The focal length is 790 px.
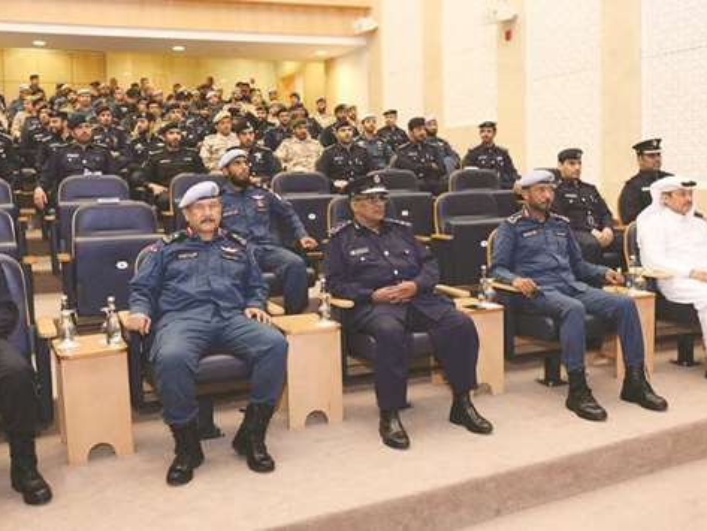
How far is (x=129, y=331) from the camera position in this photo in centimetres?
328

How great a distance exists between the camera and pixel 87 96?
975 cm

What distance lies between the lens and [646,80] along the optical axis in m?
7.68

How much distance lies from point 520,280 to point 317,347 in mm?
1089

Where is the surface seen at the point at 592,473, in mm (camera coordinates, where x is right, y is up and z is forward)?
(952, -827, 3151)

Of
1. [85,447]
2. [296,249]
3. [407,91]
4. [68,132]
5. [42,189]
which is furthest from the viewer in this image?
[407,91]

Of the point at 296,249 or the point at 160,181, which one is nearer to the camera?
the point at 296,249

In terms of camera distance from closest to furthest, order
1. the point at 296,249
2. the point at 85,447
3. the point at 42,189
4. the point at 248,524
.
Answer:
the point at 248,524, the point at 85,447, the point at 296,249, the point at 42,189

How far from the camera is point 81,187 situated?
222 inches

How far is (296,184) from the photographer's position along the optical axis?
19.8 feet

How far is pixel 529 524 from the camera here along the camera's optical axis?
2865 millimetres

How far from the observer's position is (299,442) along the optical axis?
3.31 meters

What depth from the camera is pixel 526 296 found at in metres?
3.92

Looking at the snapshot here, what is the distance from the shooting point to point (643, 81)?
7.72m

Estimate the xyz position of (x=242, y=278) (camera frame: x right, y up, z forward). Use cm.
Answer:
(-50, -6, 357)

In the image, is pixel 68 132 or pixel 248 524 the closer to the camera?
pixel 248 524

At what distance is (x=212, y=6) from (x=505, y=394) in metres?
10.1

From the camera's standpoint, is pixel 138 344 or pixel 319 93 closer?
pixel 138 344

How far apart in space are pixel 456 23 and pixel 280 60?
6.48 meters

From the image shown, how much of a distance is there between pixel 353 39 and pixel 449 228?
29.4 feet

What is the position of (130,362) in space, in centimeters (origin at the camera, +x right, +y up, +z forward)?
(-92, -40, 329)

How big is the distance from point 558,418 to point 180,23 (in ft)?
33.8

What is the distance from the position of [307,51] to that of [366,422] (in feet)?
38.1
